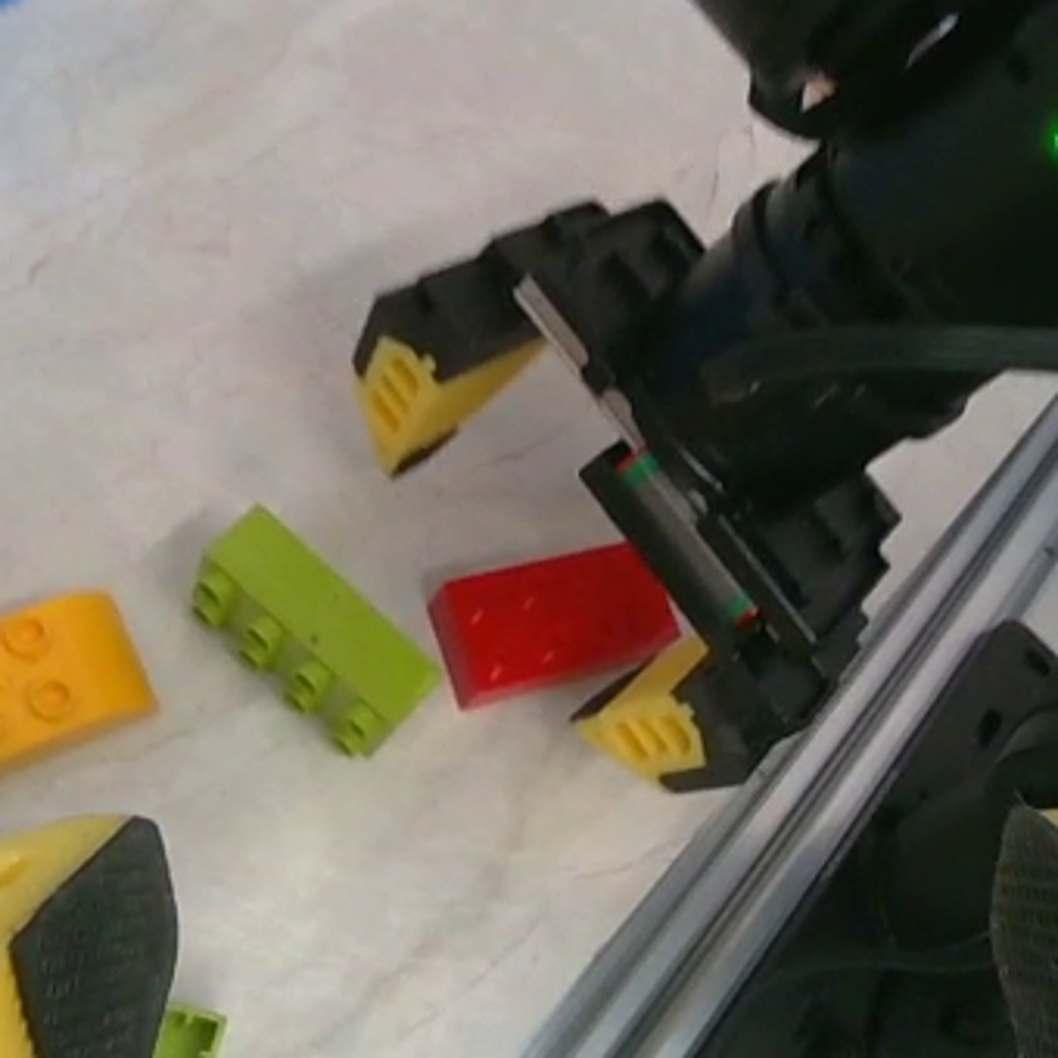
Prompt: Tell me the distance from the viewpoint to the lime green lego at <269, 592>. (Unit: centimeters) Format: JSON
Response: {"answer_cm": 29.6}

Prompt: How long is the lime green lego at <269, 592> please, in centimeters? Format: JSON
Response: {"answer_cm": 6.3}

